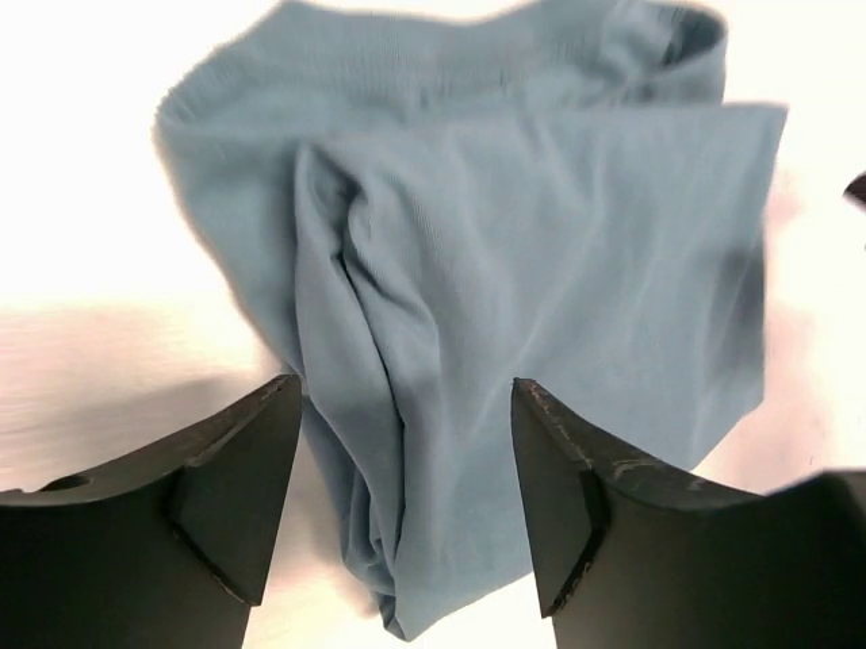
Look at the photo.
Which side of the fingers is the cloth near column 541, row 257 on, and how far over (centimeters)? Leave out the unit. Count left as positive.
-5.2
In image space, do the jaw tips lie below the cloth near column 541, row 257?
yes
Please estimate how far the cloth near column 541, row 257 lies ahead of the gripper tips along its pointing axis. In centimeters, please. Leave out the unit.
7.5
